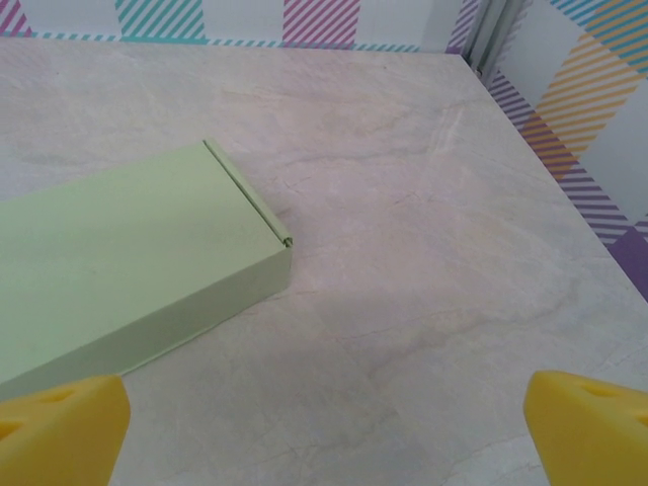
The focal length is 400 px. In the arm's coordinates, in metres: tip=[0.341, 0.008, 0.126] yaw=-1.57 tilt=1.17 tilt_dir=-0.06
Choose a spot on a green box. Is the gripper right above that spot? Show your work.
Green box: at (125, 260)
Going straight down, the gripper lands at: (291, 484)
Error right in the image ≈ -0.088 m
Error up in the image ≈ 0.088 m
Image right, in the arm's axes = (cos(yaw), sin(yaw)) = (cos(-1.57), sin(-1.57)) = (0.001, -1.000)
Image up, in the arm's axes = (-sin(yaw), cos(yaw)) = (1.000, 0.001)
Move = error right * image right + error up * image up = -0.088 * (0.001, -1.000) + 0.088 * (1.000, 0.001) = (0.088, 0.088) m
Goal = tip + move = (0.341, 0.008) + (0.088, 0.088) = (0.429, 0.096) m
Distance to move = sqrt(0.088^2 + 0.088^2) = 0.124 m
Lined up (within 0.02 m)? 0.124 >= 0.02, so no
